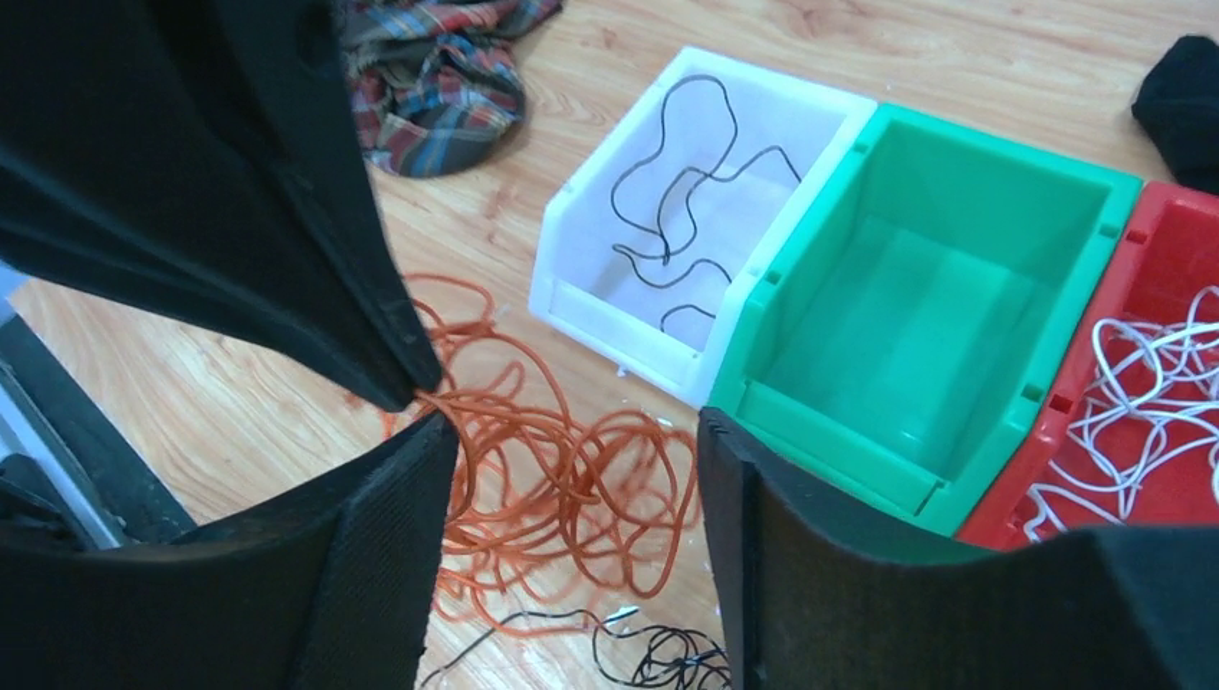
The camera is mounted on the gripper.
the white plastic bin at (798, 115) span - 18.3 centimetres.
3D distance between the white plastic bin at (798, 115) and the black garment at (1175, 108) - 20.4 centimetres.
